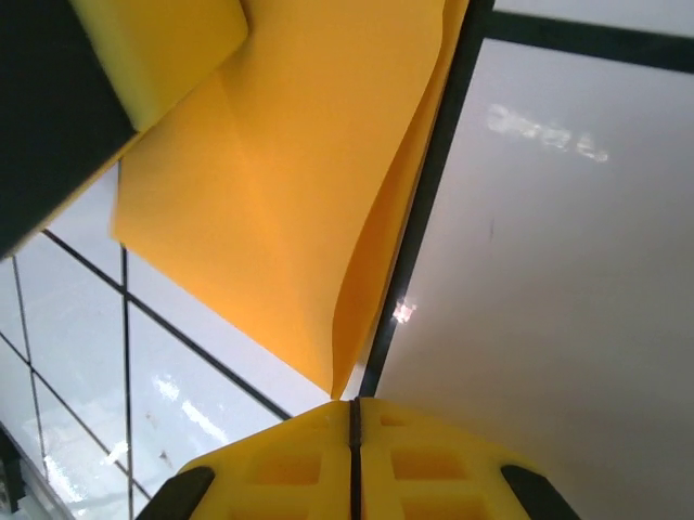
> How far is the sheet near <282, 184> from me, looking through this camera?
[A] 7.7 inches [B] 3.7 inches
[B] 3.7 inches
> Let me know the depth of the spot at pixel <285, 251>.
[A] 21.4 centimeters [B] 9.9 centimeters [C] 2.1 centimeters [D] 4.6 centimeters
[B] 9.9 centimeters
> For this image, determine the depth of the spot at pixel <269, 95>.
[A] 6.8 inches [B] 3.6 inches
[B] 3.6 inches
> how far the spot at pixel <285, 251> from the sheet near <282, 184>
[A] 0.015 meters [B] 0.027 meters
[A] 0.015 meters
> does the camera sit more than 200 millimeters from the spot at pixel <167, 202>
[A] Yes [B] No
[B] No
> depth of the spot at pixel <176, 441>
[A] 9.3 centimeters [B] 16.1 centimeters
[B] 16.1 centimeters
